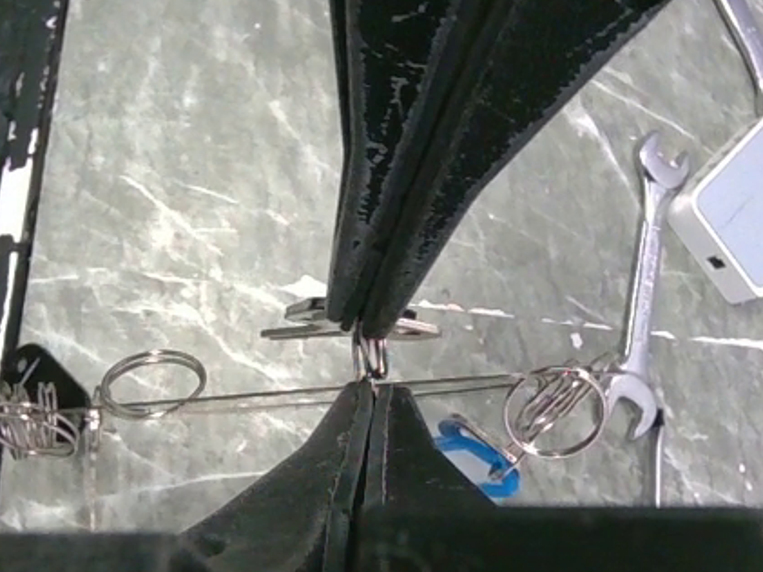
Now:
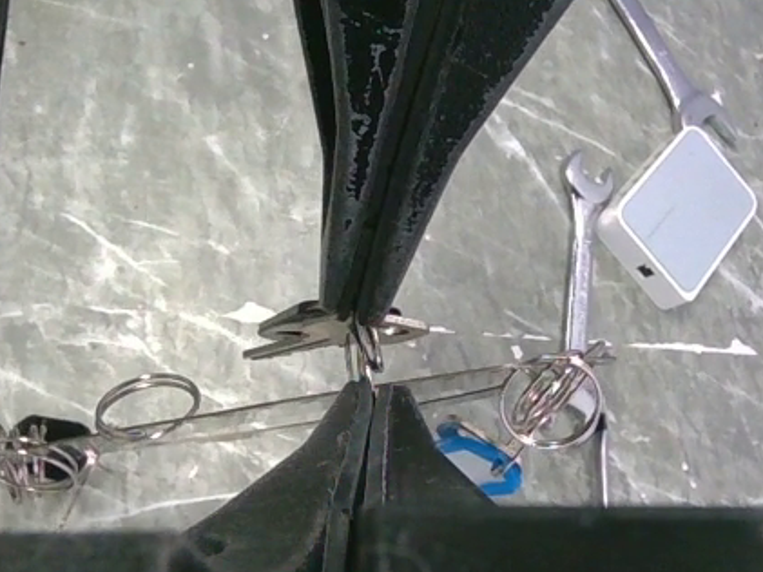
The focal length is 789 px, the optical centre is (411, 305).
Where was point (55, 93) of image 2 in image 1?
[119, 50]
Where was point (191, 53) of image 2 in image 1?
[258, 13]
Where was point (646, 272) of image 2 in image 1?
[716, 263]
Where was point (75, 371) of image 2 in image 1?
[128, 339]
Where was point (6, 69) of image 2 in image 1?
[71, 24]
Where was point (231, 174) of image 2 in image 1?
[293, 142]
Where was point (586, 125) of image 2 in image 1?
[664, 105]
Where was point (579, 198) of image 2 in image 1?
[651, 181]
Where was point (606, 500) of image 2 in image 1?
[658, 498]
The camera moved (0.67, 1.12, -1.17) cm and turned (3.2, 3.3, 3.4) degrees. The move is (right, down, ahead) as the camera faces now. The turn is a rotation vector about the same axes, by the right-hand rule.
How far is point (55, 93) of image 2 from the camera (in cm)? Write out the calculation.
Same point in image 1: (119, 50)
Lens distortion: small
Corrected for the turn = (119, 50) rotated by (-3.2, -3.3, -3.4) degrees = (58, 112)
Shift in y = 112 - 93 = 19 px
Pixels from centre = 112 - 305 = -193 px
Depth = (focal length * move down - pixels from centre * move ahead) / shift = (789 * 1.12 - (-193) * (-1.17)) / 19 = (883.68 - 225.81) / 19 = 657.87 / 19 = 34.6 cm
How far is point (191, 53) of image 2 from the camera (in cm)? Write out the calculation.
Same point in image 1: (258, 13)
Lens distortion: small
Corrected for the turn = (258, 13) rotated by (-3.2, -3.3, -3.4) degrees = (198, 69)
Shift in y = 69 - 53 = 16 px
Pixels from centre = 69 - 305 = -236 px
Depth = (focal length * move down - pixels from centre * move ahead) / shift = (789 * 1.12 - (-236) * (-1.17)) / 16 = (883.68 - 276.12) / 16 = 607.56 / 16 = 38.0 cm
